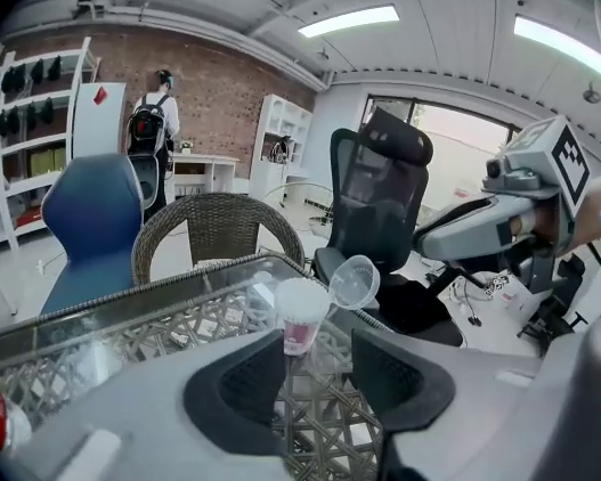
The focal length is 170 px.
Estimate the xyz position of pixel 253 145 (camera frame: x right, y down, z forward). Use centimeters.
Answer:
(-90.1, -177.9, 297.0)

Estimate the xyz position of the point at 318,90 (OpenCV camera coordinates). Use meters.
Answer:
(0.317, -3.286, 3.040)

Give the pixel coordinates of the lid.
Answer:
(356, 283)

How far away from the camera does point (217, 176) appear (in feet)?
8.688

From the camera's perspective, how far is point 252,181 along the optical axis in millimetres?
3157

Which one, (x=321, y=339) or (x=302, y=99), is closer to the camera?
(x=321, y=339)

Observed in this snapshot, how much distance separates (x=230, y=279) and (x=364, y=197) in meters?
0.557

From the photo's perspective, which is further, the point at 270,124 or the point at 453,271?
the point at 270,124

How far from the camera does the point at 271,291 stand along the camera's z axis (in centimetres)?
27.9

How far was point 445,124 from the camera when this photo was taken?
6.414 ft

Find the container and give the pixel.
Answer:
[300,310]

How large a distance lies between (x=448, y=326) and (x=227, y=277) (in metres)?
0.742

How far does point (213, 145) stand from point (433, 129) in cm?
370.8

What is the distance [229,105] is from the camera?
2.313 m

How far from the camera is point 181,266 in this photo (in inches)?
50.33

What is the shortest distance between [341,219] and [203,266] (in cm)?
57.3

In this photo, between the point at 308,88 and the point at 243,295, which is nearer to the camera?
the point at 243,295

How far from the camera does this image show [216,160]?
7.128ft

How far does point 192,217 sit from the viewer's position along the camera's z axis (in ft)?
1.960
